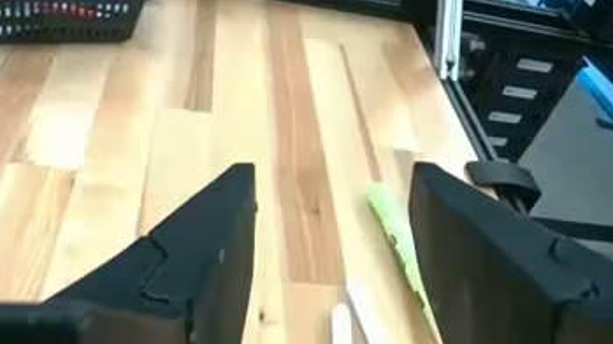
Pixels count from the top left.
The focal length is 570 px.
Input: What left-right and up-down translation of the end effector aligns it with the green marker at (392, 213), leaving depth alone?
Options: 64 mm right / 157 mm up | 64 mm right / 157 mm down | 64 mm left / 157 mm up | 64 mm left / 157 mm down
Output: 64 mm right / 157 mm down
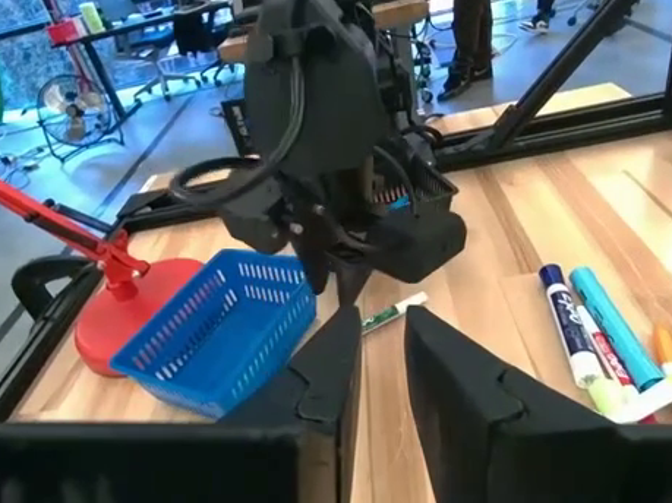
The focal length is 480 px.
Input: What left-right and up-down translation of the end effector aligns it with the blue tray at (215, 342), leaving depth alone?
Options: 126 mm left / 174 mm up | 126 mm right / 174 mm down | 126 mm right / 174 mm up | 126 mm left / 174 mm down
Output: 126 mm left / 174 mm down
